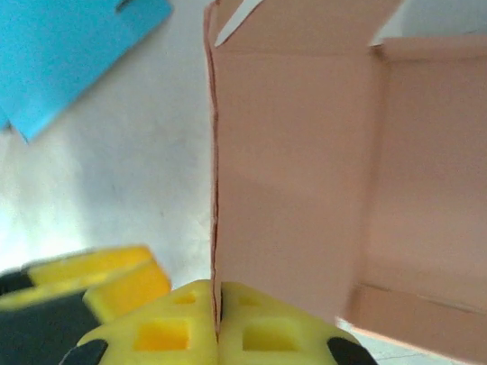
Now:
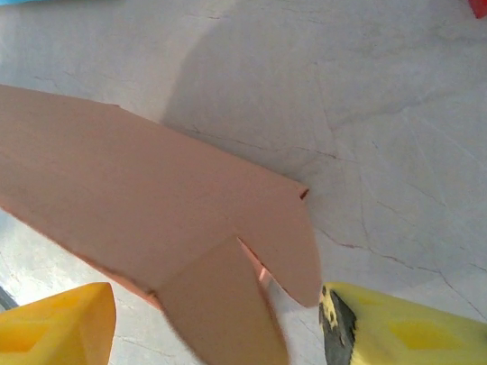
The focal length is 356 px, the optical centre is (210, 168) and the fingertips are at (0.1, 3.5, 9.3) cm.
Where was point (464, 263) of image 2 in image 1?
out of view
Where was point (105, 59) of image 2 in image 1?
[179, 96]
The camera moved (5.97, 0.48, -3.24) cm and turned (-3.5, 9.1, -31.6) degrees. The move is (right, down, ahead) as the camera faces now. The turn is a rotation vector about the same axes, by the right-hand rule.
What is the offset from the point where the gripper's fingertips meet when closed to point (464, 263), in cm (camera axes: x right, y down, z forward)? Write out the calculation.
In image 1: out of view, so can't triangulate
Depth by eye ≈ 18.3 cm
Right of the camera ≈ 13.2 cm
Down from the camera ≈ 5.0 cm
Offset = (right, down, depth) − fingertips = (13.2, 5.0, 18.3) − (0.1, 3.5, 9.3) = (13.1, 1.5, 9.0) cm
Is that point where the fingertips would close? no
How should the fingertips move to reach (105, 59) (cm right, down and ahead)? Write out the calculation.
In image 1: (179, 96)
Lens distortion: small
Without the rotation = (179, 96) rotated by (3.5, -9.1, 31.6) degrees = (173, 51)
Disparity in x = 173 − 105 = 68 px
Pixels from centre = 173 − 210 = -37 px
Depth = (focal length × move right − pixels from centre × move ahead) ÷ disparity = (356 × 5.97 − (-37) × (-3.24)) ÷ 68 = (2125.32 − 119.88) ÷ 68 = 2005.44 ÷ 68 = 29.5 cm
Right of the camera = (x − centre x) × depth ÷ focal length = (105 − 210) × 29.5 ÷ 356 = -8.7 cm
Down from the camera = (y − centre y) × depth ÷ focal length = (59 − 168) × 29.5 ÷ 356 = -9.0 cm
Offset = (right, down, depth) − fingertips = (-8.7, -9.0, 29.5) − (0.1, 3.5, 9.3) = (-8.8, -12.5, 20.2) cm
Is that point where the fingertips would close? no
